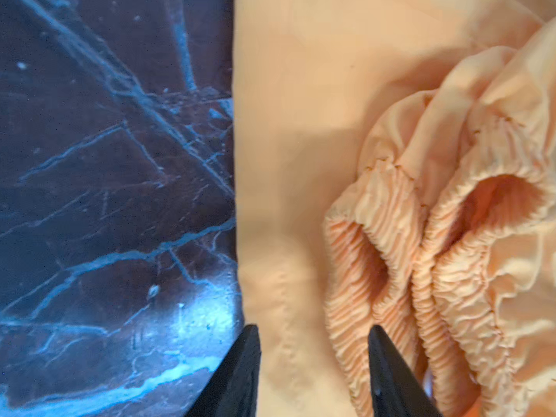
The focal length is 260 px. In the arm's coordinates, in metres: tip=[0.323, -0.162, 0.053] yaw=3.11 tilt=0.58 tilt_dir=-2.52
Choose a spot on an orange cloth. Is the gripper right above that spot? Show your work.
Orange cloth: pixel (446, 61)
Spot straight below the gripper: (281, 297)
Error right in the image ~ 0.085 m
Error up in the image ~ 0.108 m
Image right, in the arm's axes = (cos(yaw), sin(yaw)) = (cos(3.11), sin(3.11)) = (-1.000, 0.032)
Image up, in the arm's axes = (-sin(yaw), cos(yaw)) = (-0.032, -1.000)
Move = error right * image right + error up * image up = 0.085 * (-1.000, 0.032) + 0.108 * (-0.032, -1.000) = (-0.088, -0.105) m
Target = tip + move = (0.323, -0.162) + (-0.088, -0.105) = (0.235, -0.267) m
Distance to move = sqrt((-0.088)**2 + (-0.105)**2) = 0.137 m
Lined up (within 0.02 m)? 0.137 >= 0.02, so no
